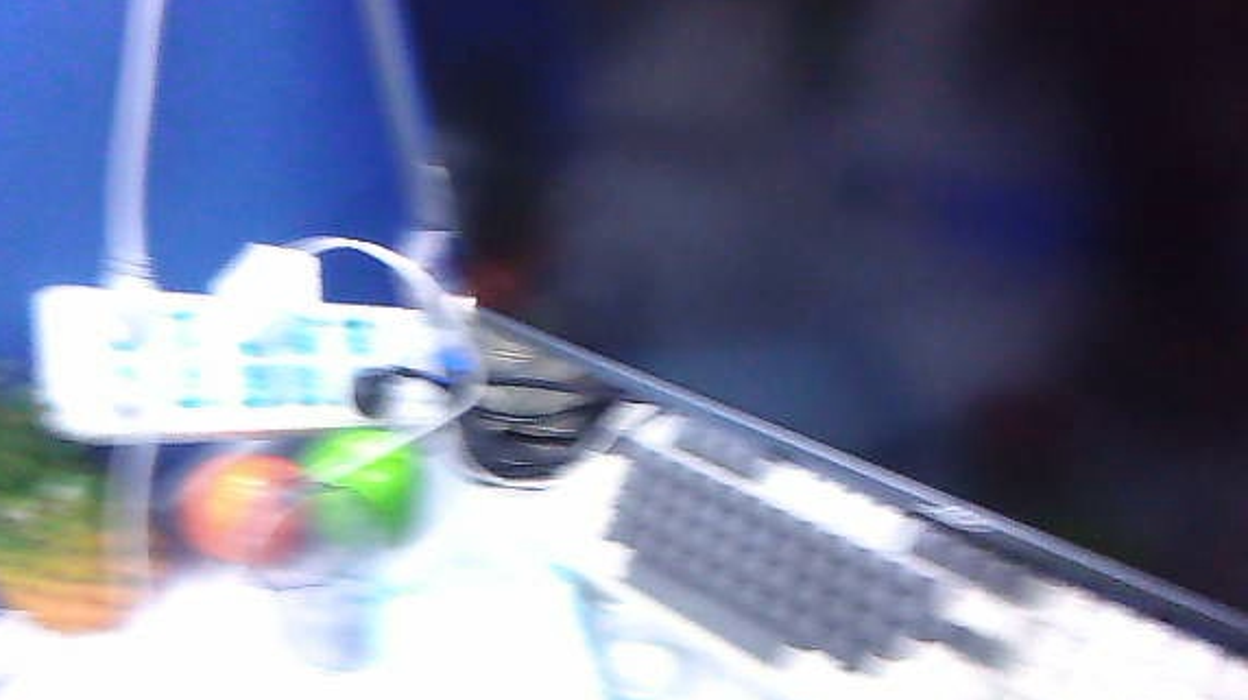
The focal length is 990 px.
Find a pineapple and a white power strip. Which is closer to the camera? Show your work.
Pineapple: pixel (18, 489), depth ≈ 58.0 cm
White power strip: pixel (136, 360), depth ≈ 63.9 cm
Depths: 58.0 < 63.9
Answer: pineapple
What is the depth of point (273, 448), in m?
0.706
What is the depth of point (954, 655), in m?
0.544
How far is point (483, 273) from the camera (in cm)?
57.6
